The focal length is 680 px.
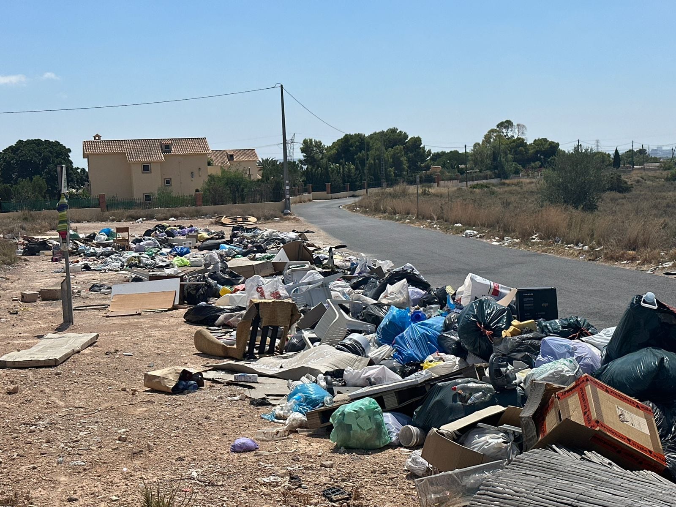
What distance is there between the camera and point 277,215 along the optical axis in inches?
1516

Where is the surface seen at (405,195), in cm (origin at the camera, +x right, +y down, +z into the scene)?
(479, -413, 4844)

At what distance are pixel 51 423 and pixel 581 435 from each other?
429cm

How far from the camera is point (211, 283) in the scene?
1298 cm

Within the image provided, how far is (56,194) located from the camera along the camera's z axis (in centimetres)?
6556

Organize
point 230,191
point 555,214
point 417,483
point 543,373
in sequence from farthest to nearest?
1. point 230,191
2. point 555,214
3. point 543,373
4. point 417,483

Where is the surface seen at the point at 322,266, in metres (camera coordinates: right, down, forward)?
(-0.34, 0.28, 14.61)

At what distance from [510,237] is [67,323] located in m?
15.1

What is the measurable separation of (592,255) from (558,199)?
53.7 feet

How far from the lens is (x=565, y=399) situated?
388 centimetres

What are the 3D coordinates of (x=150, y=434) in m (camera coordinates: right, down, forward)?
(-1.49, 1.44, 5.41)

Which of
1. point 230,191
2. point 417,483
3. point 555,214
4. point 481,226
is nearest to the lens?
point 417,483

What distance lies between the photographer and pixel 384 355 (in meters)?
7.20

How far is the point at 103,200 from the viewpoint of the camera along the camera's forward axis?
47.2 m

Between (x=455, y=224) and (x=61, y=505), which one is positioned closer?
(x=61, y=505)

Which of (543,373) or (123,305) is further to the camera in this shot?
(123,305)

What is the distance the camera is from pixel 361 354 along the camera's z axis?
292 inches

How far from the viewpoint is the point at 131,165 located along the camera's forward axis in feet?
206

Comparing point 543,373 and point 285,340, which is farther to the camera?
point 285,340

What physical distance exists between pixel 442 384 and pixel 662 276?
9874 mm

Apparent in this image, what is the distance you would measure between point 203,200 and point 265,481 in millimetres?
46863

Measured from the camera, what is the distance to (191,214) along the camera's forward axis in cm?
4272

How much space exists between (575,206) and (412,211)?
8.14 metres
